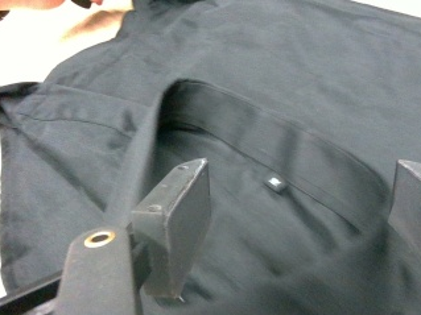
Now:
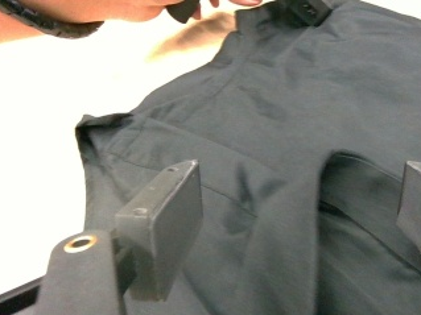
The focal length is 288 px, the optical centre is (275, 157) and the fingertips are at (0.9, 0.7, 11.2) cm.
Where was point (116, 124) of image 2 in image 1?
[24, 91]
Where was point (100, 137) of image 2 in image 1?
[9, 103]
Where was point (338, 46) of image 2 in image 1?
[216, 13]
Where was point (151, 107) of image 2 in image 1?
[57, 76]
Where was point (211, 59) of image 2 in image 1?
[115, 36]
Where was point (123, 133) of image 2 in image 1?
[30, 98]
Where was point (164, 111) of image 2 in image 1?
[69, 78]
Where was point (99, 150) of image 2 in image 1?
[9, 113]
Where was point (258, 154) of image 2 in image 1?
[143, 99]
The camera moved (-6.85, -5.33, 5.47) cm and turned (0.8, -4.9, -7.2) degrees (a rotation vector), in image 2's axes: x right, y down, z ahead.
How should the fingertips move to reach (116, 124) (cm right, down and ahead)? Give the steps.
In image 1: (24, 91)
Lens distortion: small
Without the rotation = (24, 91) rotated by (-0.8, 4.9, 7.2) degrees = (74, 72)
Shift in y = 72 - 124 = -52 px
Pixels from centre = 72 - 157 = -85 px
Depth = (focal length * move down - pixels from centre * move ahead) / shift = (288 * (-5.33) - (-85) * 5.47) / (-52) = (-1535.04 - (-464.95)) / (-52) = -1070.09 / (-52) = 20.6 cm
Right of the camera = (x - centre x) * depth / focal length = (116 - 275) * 20.6 / 288 = -11.4 cm
Down from the camera = (y - centre y) * depth / focal length = (124 - 157) * 20.6 / 288 = -2.4 cm
Offset = (right, down, depth) - fingertips = (-11.4, -2.4, 20.6) - (0.9, 0.7, 11.2) = (-12.3, -3.1, 9.4) cm
Would closing now pinch that exact spot? no
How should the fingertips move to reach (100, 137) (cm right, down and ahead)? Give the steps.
In image 1: (9, 103)
Lens distortion: small
Without the rotation = (9, 103) rotated by (-0.8, 4.9, 7.2) degrees = (60, 82)
Shift in y = 82 - 137 = -55 px
Pixels from centre = 82 - 157 = -75 px
Depth = (focal length * move down - pixels from centre * move ahead) / shift = (288 * (-5.33) - (-75) * 5.47) / (-55) = (-1535.04 - (-410.25)) / (-55) = -1124.79 / (-55) = 20.5 cm
Right of the camera = (x - centre x) * depth / focal length = (100 - 275) * 20.5 / 288 = -12.5 cm
Down from the camera = (y - centre y) * depth / focal length = (137 - 157) * 20.5 / 288 = -1.4 cm
Offset = (right, down, depth) - fingertips = (-12.5, -1.4, 20.5) - (0.9, 0.7, 11.2) = (-13.4, -2.1, 9.3) cm
Would closing now pinch that exact spot? no
